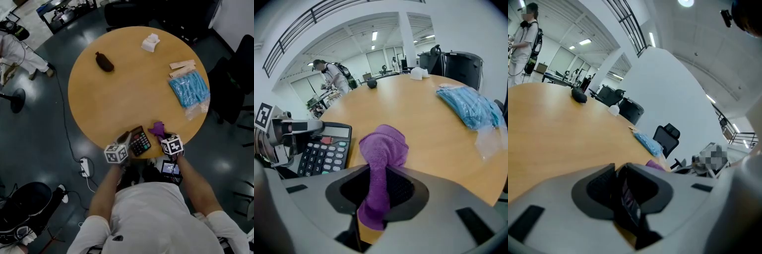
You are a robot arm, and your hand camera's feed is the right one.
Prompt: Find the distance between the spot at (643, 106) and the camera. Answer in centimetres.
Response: 230.1 cm

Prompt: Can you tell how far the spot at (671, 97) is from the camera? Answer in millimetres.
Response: 2064 mm

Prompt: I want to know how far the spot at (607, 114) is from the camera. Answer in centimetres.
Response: 51.9 cm

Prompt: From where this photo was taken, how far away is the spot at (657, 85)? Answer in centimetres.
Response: 218.1 cm

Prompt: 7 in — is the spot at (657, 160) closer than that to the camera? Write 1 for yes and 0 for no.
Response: 0

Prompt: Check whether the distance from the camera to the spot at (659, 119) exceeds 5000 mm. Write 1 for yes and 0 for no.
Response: 0

